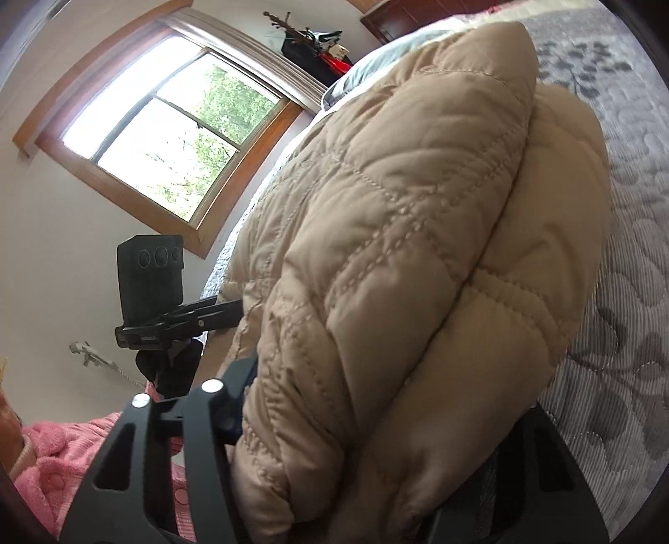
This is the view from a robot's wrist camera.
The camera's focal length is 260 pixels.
(1) Is the surface at (280, 69) farther from the camera than the surface at (178, 108)? Return a boolean.
Solution: true
(2) Could you estimate how far the surface at (145, 156) is from the camera?
Solution: about 1.19 m
(3) If I'm looking through this camera, how far away is the surface at (143, 164)?
Solution: about 1.19 m
(4) Is the surface at (155, 230) more than 0.6 m from where the picture was taken? Return a boolean.
Solution: true
(5) Please report the distance between the lens and the surface at (212, 250).
Solution: about 1.42 m
(6) Tell me how far into the scene the surface at (143, 156) sits, measured from the camera.
Solution: about 1.18 m
